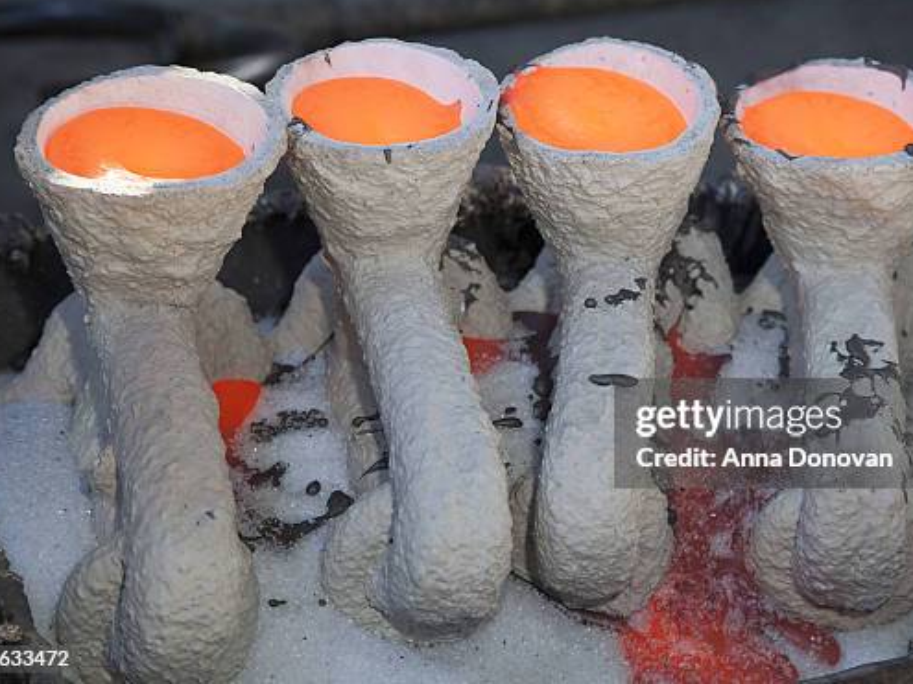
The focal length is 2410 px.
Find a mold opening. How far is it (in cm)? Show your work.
Pixel: (168, 100)
Opposite edges: (48, 107), (264, 111)
Size in the image = sqrt((264 - 48)^2 + (111 - 107)^2) = 216 px
Actual size ≈ 9.7 cm
Depth = focal length * actual size / size in the image = 2410 * 9.7 / 216 = 108.2 cm
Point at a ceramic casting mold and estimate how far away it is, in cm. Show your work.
Pixel: (412, 332)
Opposite edges: (373, 39), (450, 636)
Size in the image = sqrt((450 - 373)^2 + (636 - 39)^2) = 602 px
Actual size ≈ 26.5 cm
Depth = focal length * actual size / size in the image = 2410 * 26.5 / 602 = 106.1 cm
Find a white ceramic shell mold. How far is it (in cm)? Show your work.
Pixel: (159, 382)
Opposite edges: (148, 67), (165, 675)
Size in the image = sqrt((165 - 148)^2 + (675 - 67)^2) = 608 px
Actual size ≈ 26.3 cm
Depth = focal length * actual size / size in the image = 2410 * 26.3 / 608 = 104.2 cm
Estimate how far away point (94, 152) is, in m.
1.06
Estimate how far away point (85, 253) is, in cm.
104.3
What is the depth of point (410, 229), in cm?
108.8
